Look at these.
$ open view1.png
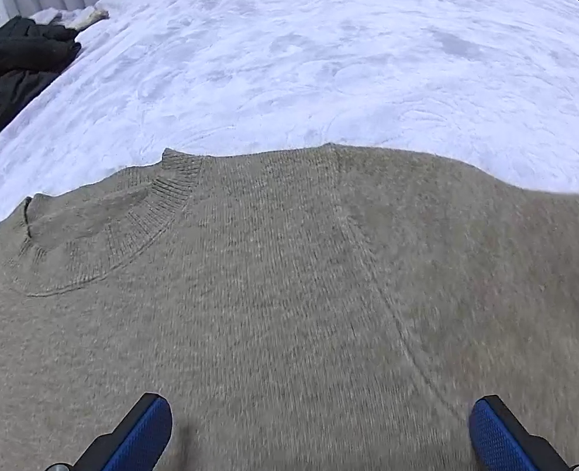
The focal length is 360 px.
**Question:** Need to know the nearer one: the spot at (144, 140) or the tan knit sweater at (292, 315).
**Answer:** the tan knit sweater at (292, 315)

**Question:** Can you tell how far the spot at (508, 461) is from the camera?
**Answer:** 0.065 m

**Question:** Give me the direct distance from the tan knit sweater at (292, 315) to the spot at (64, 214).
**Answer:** 0.177 m

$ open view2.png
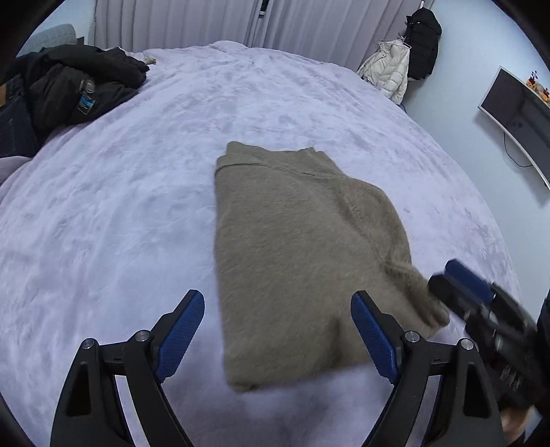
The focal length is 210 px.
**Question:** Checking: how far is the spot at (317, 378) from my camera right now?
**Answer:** 0.150 m

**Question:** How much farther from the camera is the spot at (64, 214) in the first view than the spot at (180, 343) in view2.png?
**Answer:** 0.137 m

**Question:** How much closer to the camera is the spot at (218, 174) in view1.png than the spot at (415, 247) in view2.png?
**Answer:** 0.067 m

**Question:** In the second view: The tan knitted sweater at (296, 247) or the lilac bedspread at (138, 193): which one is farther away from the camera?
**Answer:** the lilac bedspread

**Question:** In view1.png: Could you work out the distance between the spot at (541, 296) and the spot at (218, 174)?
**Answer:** 0.172 m

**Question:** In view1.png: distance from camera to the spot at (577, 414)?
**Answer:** 0.086 m

